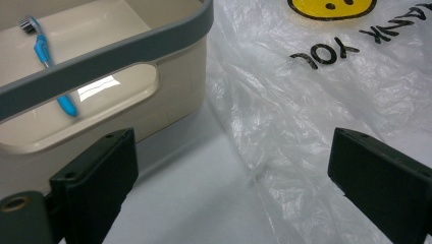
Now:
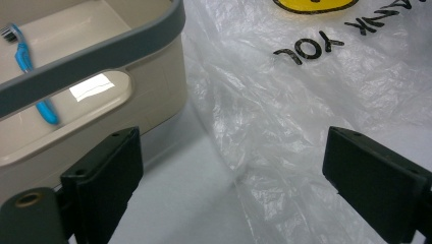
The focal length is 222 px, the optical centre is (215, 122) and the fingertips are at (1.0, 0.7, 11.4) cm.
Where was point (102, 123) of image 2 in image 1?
[126, 116]
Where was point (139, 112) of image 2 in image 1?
[161, 107]
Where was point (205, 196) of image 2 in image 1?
[223, 194]
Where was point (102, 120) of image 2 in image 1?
[127, 113]
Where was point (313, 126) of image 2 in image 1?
[331, 129]
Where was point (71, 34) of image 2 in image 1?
[89, 28]
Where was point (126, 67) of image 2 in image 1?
[157, 61]
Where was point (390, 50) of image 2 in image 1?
[405, 59]
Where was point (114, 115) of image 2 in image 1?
[139, 108]
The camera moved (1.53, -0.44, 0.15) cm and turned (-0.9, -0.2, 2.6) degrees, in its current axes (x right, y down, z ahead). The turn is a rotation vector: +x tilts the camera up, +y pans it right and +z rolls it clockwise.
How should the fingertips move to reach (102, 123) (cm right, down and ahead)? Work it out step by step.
Same point in image 1: (126, 116)
Lens distortion: small
With the camera's turn undone = (126, 116) rotated by (0.9, 0.2, -2.6) degrees = (127, 117)
Disparity in x = 127 - 102 = 25 px
Pixels from centre = 127 - 215 = -88 px
Depth = (focal length × move right - pixels from centre × move ahead) / disparity = (222 × 1.53 - (-88) × 0.15) / 25 = (339.66 - (-13.2)) / 25 = 352.86 / 25 = 14.1 cm
Right of the camera = (x - centre x) × depth / focal length = (102 - 215) × 14.1 / 222 = -7.2 cm
Down from the camera = (y - centre y) × depth / focal length = (123 - 122) × 14.1 / 222 = 0.1 cm
Offset = (right, down, depth) - fingertips = (-7.2, 0.1, 14.1) - (1.0, 0.7, 11.4) = (-8.2, -0.6, 2.7) cm
Would the fingertips close on that exact spot? no
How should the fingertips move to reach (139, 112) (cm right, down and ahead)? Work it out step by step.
Same point in image 1: (161, 107)
Lens distortion: small
With the camera's turn undone = (161, 107) rotated by (0.9, 0.2, -2.6) degrees = (161, 106)
Disparity in x = 161 - 139 = 22 px
Pixels from centre = 161 - 215 = -54 px
Depth = (focal length × move right - pixels from centre × move ahead) / disparity = (222 × 1.53 - (-54) × 0.15) / 22 = (339.66 - (-8.1)) / 22 = 347.76 / 22 = 15.8 cm
Right of the camera = (x - centre x) × depth / focal length = (139 - 215) × 15.8 / 222 = -5.4 cm
Down from the camera = (y - centre y) × depth / focal length = (112 - 122) × 15.8 / 222 = -0.7 cm
Offset = (right, down, depth) - fingertips = (-5.4, -0.7, 15.8) - (1.0, 0.7, 11.4) = (-6.4, -1.4, 4.4) cm
Would the fingertips close on that exact spot? no
